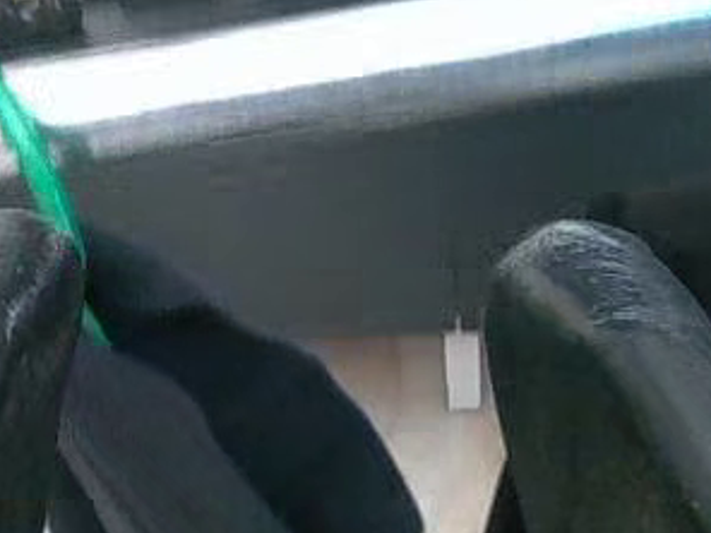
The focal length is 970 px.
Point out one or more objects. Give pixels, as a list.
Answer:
- green hanger (15, 135)

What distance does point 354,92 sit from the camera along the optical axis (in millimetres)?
178

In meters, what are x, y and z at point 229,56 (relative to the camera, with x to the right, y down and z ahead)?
(-0.023, -0.039, 0.175)

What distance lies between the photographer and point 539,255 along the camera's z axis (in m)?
0.09

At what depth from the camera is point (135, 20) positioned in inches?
32.65

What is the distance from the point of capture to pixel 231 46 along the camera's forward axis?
0.18 metres

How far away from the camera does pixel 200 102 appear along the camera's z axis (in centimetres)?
17.4

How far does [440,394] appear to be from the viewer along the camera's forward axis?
3.773 feet

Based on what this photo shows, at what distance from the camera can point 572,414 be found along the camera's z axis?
0.09m

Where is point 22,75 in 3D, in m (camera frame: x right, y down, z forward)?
(-0.063, -0.036, 0.174)

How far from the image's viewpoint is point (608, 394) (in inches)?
3.05
